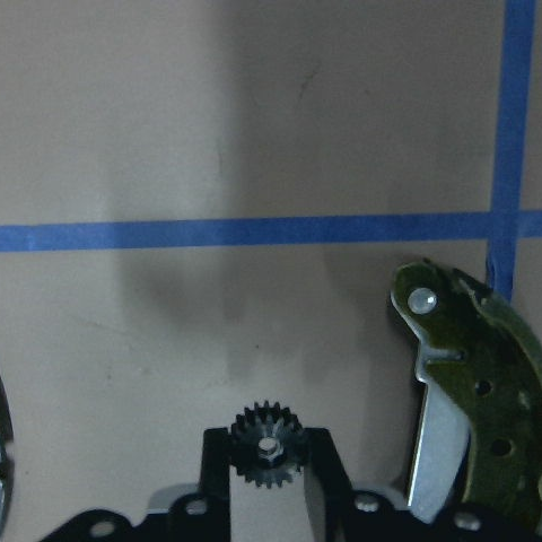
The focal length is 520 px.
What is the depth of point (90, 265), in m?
0.19
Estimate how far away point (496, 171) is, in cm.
18.3
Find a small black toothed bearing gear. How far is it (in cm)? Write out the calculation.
Position in the image: (269, 434)
Edge pixels: (269, 405), (269, 487)
Apparent size = 487 − 405 = 82 px
Physical size ≈ 2.4 cm
Distance = focal length × physical size / apparent size = 520 × 2.4 / 82 = 15.2 cm
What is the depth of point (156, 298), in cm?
19.6
